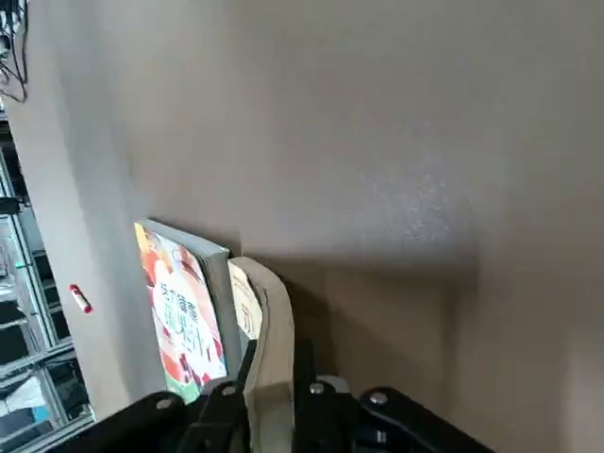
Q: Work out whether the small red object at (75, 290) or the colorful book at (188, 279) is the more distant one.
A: the small red object
